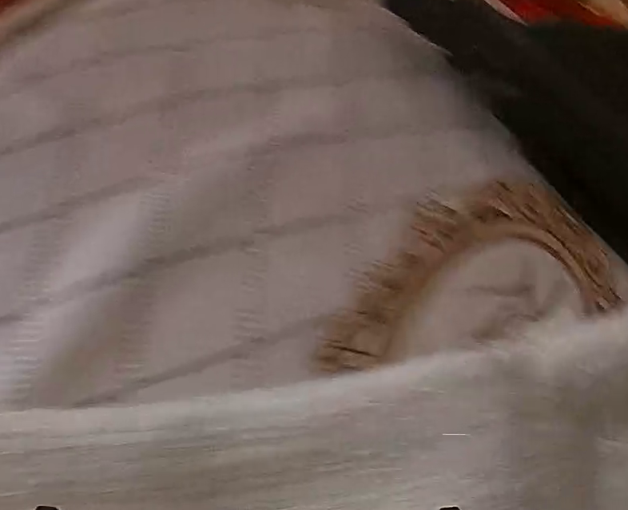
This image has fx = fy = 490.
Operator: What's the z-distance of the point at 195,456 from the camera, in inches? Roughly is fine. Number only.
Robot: 8
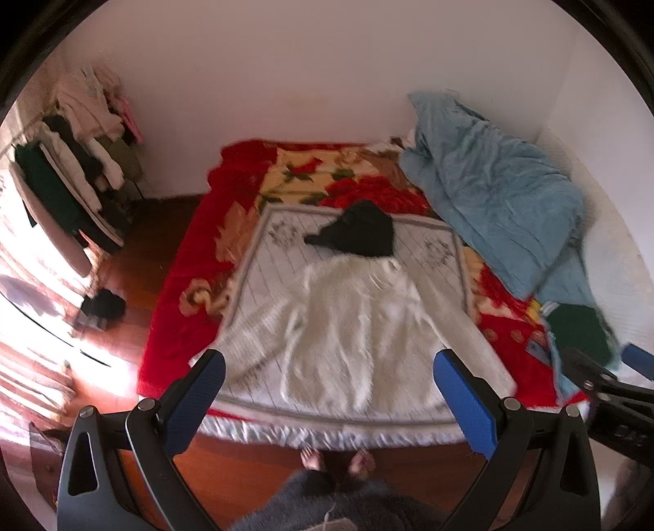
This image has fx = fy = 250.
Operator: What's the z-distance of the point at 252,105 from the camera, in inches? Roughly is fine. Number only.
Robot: 45
